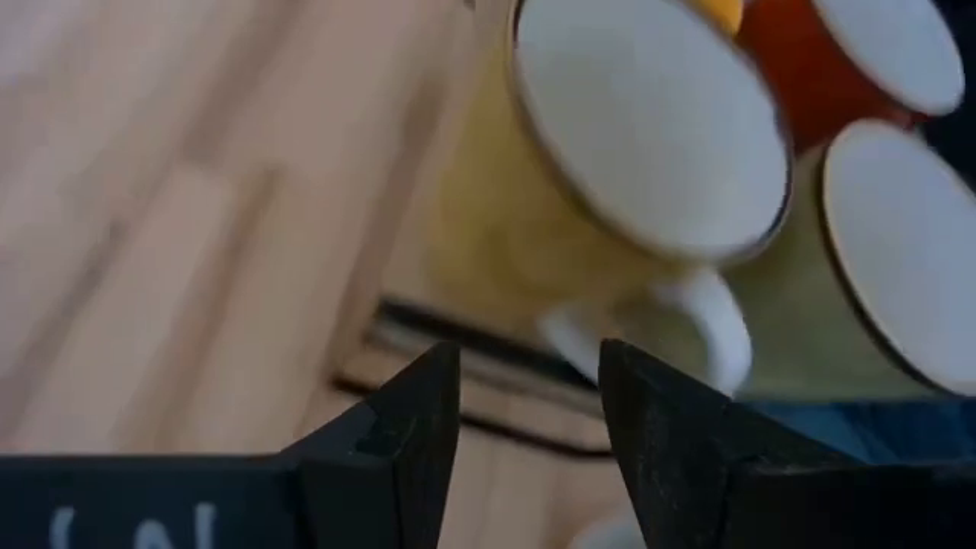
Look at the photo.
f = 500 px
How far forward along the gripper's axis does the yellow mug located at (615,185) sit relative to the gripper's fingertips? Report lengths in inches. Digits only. 1.1
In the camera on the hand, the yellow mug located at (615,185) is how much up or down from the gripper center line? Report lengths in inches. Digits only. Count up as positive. 1.4
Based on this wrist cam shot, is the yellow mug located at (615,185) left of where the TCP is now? no
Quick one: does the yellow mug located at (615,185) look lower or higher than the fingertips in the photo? higher
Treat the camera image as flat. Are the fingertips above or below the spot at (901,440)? above
